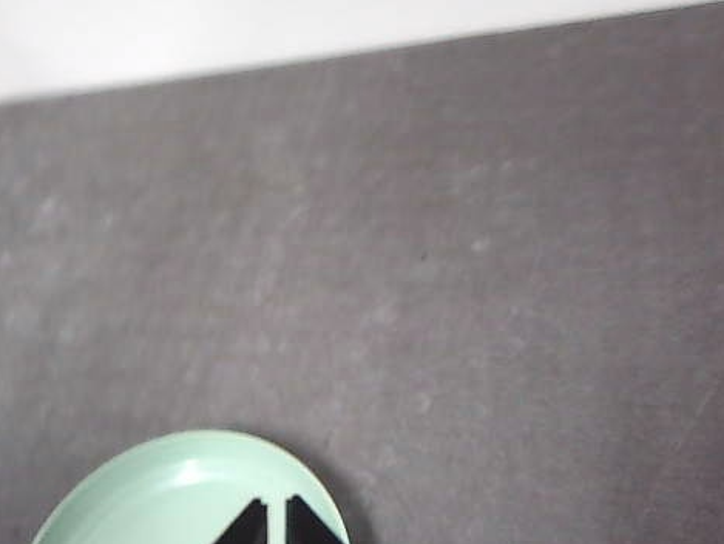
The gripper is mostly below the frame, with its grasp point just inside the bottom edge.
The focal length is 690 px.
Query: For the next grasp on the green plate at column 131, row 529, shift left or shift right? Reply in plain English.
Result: Horizontally, the green plate at column 131, row 529 is offset from the gripper to the left.
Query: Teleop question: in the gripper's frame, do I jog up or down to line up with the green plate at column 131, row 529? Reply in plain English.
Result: In the gripper frame, pointing straight at the green plate at column 131, row 529 requires the gripper to move down.
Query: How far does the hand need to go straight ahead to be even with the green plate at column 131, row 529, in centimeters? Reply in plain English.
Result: The gripper's remaining advance to be level with the green plate at column 131, row 529 is 25.9 centimeters.
